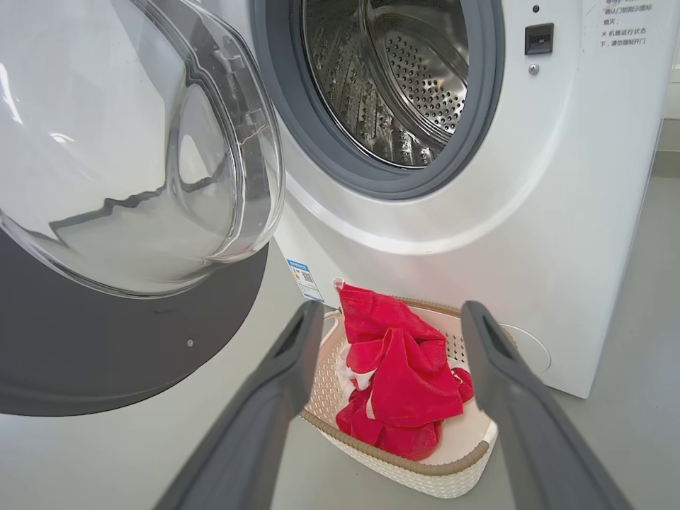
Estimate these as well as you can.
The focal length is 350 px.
> Work out how far point [145, 310] is from the camera's viewpoint. Give it in cm.
about 32.6 cm
> Work out how far point [389, 447] is from the camera's viewpoint. Give it in cm.
about 44.6 cm
> Work out how far point [561, 304] is from the camera's viewpoint. Give it in cm.
about 37.1 cm
